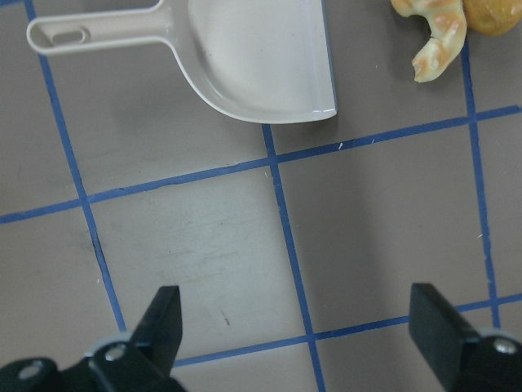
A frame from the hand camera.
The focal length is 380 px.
**Which way, and how far, should the hand shift sideways to be centered on the beige plastic dustpan? Round it. Tell me briefly.**
Probably 0.03 m left.

**What's the distance from my viewpoint to the beige plastic dustpan? Round it. Tell me briefly.**
Looks like 0.43 m.

